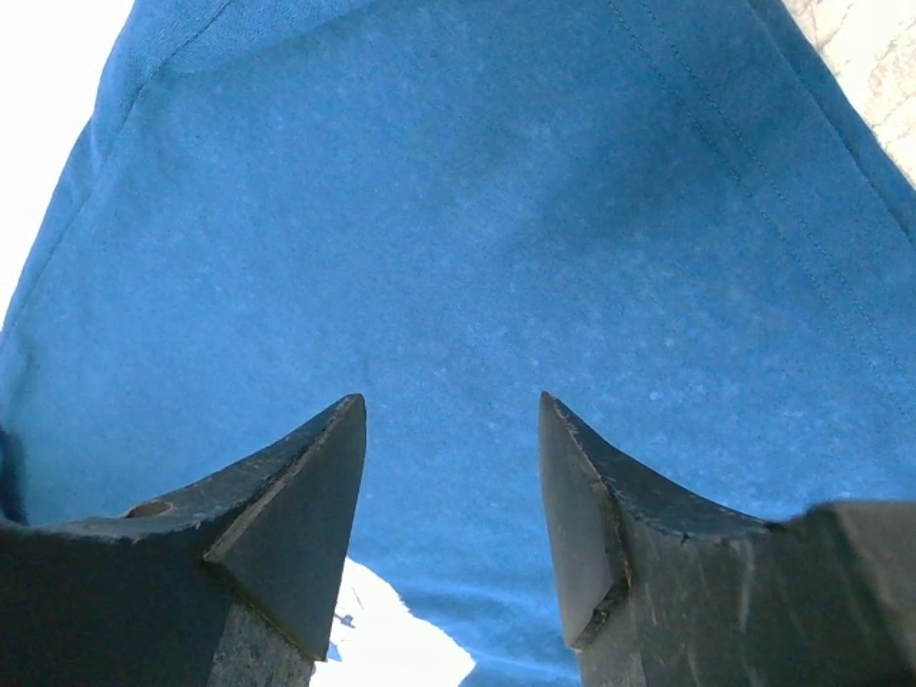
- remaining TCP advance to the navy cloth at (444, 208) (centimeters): 7.5
